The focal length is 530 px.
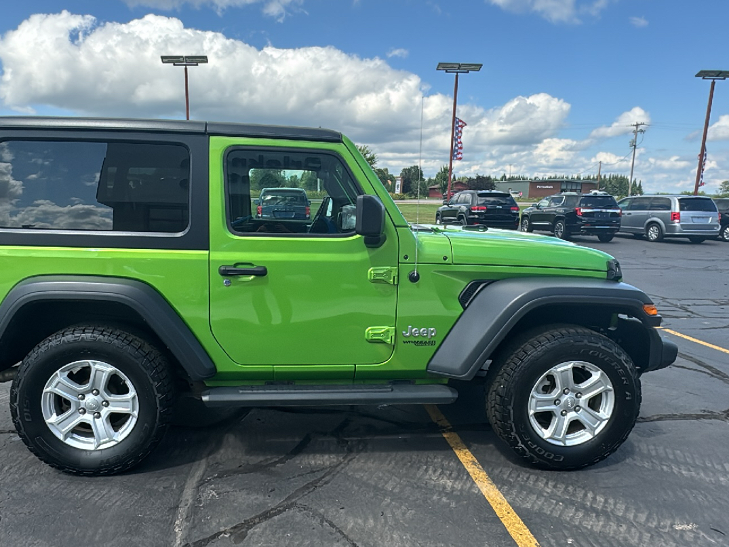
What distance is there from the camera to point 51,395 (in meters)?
2.86

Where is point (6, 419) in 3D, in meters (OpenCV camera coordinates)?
(-2.58, 1.05, 3.55)

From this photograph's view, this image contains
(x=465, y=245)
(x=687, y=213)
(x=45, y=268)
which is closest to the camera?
(x=45, y=268)

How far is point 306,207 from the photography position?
3.20 metres

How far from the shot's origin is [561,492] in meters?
3.10

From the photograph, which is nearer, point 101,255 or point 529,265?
point 101,255

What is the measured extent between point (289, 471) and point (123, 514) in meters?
0.94

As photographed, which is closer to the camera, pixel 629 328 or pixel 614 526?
pixel 614 526

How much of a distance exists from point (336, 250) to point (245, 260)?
52 cm

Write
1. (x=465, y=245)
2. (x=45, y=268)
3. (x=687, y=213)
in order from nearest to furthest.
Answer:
(x=45, y=268)
(x=465, y=245)
(x=687, y=213)

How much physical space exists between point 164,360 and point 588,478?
2.60 meters

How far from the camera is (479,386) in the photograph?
183 inches

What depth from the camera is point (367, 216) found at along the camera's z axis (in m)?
2.90

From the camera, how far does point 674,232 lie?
1960cm

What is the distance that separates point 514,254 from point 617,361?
852mm

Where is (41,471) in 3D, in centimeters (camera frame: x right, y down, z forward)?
(-192, 117, 294)

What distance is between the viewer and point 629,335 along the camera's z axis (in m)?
3.74

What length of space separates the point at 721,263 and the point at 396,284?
48.6 feet

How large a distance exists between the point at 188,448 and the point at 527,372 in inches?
85.0

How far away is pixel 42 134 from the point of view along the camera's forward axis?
2835mm

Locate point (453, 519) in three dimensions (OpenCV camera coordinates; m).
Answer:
(0.44, 1.26, 2.76)

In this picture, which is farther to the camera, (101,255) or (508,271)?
(508,271)

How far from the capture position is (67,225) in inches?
111
